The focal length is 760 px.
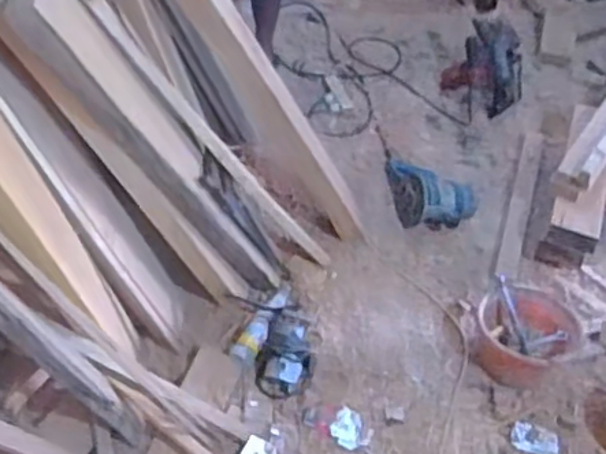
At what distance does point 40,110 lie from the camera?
4.261ft

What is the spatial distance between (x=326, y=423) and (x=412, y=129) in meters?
1.036

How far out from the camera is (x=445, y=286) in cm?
206.8

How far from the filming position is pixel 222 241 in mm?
1690

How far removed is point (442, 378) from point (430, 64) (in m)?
1.183

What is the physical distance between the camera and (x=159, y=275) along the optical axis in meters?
1.731

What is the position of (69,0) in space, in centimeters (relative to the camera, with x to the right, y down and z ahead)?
(-37.1, -36.1, 117.6)

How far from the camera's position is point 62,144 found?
1374 mm

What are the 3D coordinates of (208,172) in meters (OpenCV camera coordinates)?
(-0.198, -0.113, 1.580)

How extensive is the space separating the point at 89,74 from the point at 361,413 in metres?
0.988

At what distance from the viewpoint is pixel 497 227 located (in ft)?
7.122

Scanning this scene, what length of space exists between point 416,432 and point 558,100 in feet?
4.315

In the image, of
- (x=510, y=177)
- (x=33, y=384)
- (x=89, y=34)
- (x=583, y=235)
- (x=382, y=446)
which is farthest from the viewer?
(x=510, y=177)

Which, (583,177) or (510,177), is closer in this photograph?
(583,177)

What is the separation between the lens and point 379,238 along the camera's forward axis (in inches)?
84.68

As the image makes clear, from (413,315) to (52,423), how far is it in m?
0.920

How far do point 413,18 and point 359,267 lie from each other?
3.706 feet

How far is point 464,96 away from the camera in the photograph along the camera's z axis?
8.032 ft

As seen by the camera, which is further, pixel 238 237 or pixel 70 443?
pixel 238 237

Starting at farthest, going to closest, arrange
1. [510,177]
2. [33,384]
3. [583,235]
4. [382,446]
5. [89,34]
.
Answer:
[510,177] > [583,235] > [382,446] > [33,384] > [89,34]

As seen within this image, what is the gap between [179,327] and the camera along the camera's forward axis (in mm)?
1839

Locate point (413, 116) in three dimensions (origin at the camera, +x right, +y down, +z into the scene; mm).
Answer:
(349, -351, 2477)

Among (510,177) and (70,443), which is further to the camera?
(510,177)
